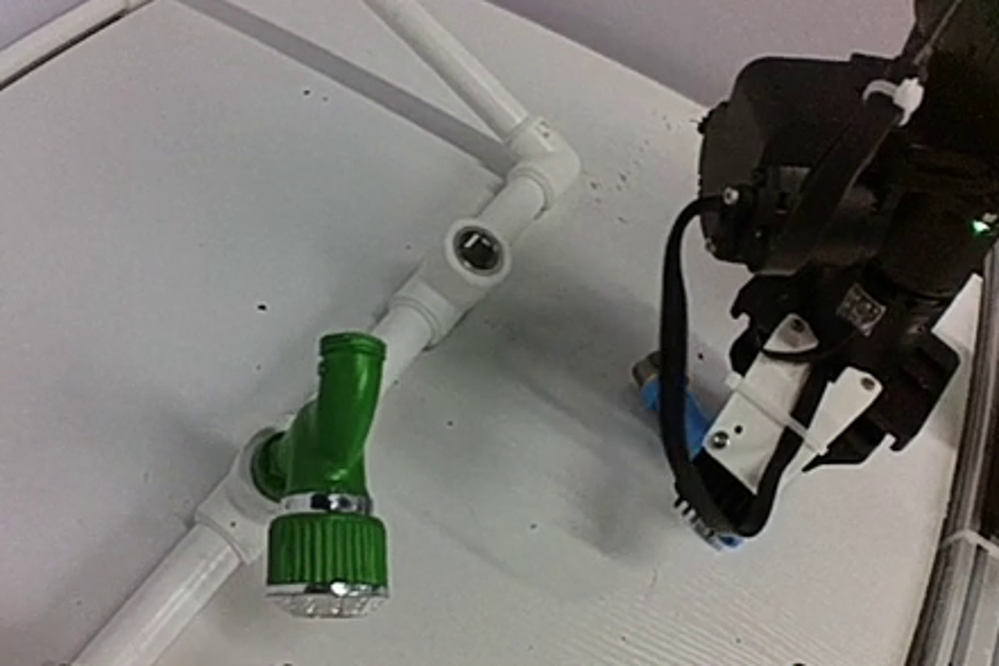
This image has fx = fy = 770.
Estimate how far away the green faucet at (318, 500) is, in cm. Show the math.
Real size ≈ 7.0 cm
Endpoints: (318, 386), (320, 615)
Size in pixels = √((320 − 318)² + (615 − 386)²) = 229 px
Depth = focal length × real size ÷ size in pixels = 770 × 7.0 ÷ 229 = 23.5 cm
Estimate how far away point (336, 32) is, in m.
0.582
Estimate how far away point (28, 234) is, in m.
0.429
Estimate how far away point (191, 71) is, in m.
0.536
